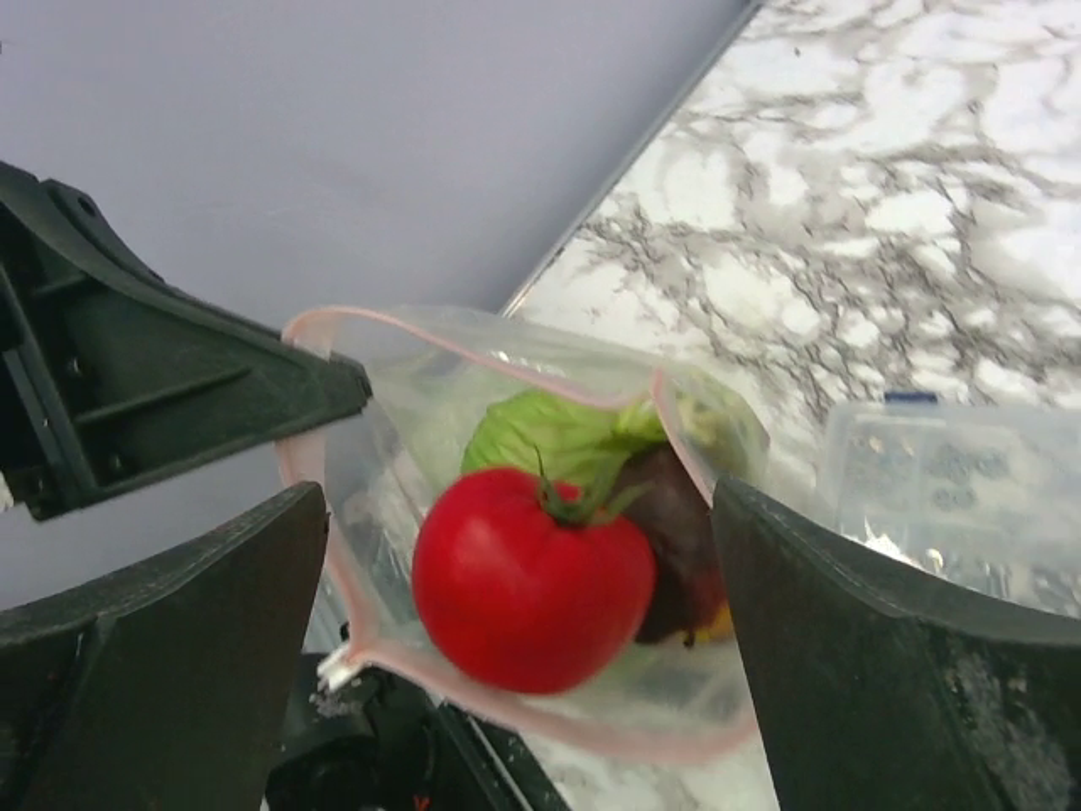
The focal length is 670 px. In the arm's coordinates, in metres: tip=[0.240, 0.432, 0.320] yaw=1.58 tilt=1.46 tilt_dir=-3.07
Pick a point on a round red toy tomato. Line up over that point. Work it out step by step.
Round red toy tomato: at (531, 582)
Going straight down, the gripper lands at: (820, 694)
Gap right in the image ≈ -0.030 m
Gap up in the image ≈ 0.000 m
Image right, in the arm's axes = (cos(yaw), sin(yaw)) = (cos(1.58), sin(1.58)) = (-0.009, 1.000)
Image up, in the arm's axes = (-sin(yaw), cos(yaw)) = (-1.000, -0.009)
Move = gap right · image right + gap up · image up = -0.030 · (-0.009, 1.000) + 0.000 · (-1.000, -0.009) = (0.000, -0.030) m
Target = tip + move = (0.240, 0.432) + (0.000, -0.030) = (0.240, 0.402) m
Distance to move = √(0.000² + (-0.030)²) = 0.030 m
Lined up before moving (within 0.02 m)? 0.030 ≥ 0.02, so no
